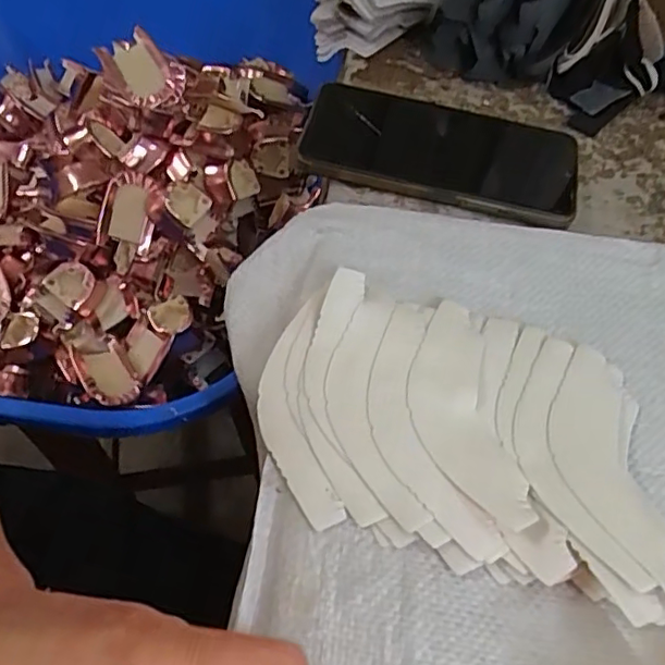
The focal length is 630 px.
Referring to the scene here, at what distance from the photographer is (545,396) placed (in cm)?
29.1

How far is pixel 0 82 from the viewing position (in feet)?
2.513

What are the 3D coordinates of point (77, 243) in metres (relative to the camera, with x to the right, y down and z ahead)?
(-0.181, -0.063, 0.451)

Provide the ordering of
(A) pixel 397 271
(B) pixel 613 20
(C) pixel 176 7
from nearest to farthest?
(A) pixel 397 271 < (B) pixel 613 20 < (C) pixel 176 7

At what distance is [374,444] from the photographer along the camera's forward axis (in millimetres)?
271

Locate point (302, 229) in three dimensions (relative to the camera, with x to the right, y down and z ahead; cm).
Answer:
(-1.7, -5.7, 34.8)

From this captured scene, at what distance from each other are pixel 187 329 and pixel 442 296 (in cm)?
21.3

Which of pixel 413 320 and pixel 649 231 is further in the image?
pixel 649 231

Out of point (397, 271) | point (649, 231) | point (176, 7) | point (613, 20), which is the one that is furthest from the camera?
point (176, 7)

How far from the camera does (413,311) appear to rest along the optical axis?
1.033 feet

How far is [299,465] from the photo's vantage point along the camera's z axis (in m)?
0.269

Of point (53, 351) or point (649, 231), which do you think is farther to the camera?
point (53, 351)

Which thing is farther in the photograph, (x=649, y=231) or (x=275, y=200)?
(x=275, y=200)

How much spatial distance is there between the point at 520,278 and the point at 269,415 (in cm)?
15.4

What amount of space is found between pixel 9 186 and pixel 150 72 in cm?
17.4

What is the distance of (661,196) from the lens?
0.390 metres

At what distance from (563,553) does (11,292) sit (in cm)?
44.2

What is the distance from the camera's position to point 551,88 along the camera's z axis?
0.440 meters

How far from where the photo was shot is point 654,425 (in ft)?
0.977

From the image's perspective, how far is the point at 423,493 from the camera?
25.9 cm

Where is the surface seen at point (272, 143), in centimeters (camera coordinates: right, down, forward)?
(-4.5, -14.2, 47.6)

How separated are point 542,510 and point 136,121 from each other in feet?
1.207
